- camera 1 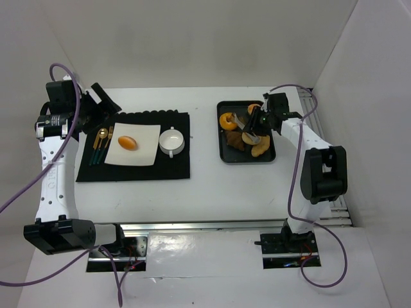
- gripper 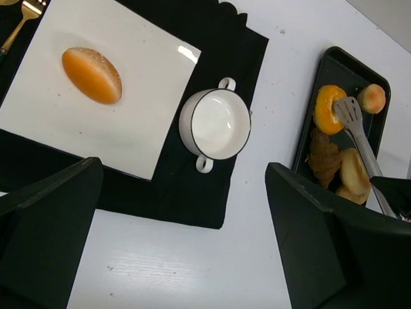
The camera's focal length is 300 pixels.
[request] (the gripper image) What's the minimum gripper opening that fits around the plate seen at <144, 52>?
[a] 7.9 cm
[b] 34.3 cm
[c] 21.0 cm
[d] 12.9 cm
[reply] c
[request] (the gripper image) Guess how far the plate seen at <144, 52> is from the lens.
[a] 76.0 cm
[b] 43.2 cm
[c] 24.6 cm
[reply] b
